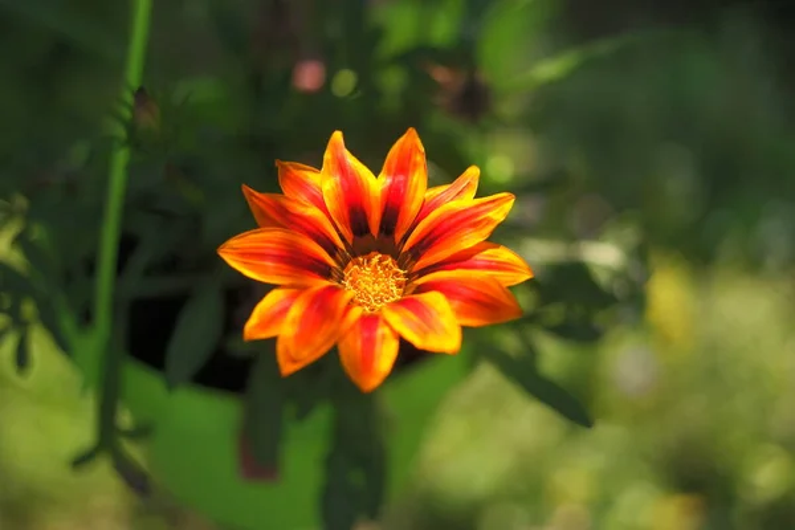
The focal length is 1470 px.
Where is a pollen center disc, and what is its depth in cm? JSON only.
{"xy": [374, 280], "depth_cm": 34.8}
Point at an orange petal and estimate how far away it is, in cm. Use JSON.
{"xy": [486, 264], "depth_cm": 33.0}
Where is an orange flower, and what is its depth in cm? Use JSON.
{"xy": [372, 261], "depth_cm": 35.1}
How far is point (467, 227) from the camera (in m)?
0.333
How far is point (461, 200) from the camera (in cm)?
33.4
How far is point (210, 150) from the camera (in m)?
0.495
